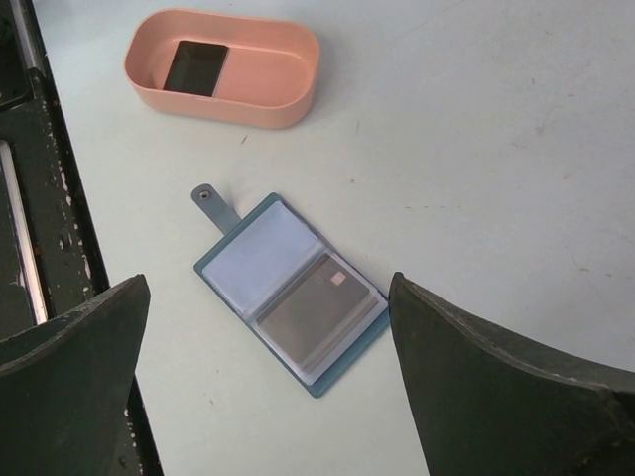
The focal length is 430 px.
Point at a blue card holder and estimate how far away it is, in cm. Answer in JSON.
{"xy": [301, 297], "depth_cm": 36.2}
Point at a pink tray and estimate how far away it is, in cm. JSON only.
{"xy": [263, 93], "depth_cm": 44.0}
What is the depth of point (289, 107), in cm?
39.6
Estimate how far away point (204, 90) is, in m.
0.443
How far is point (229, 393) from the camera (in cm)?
36.0
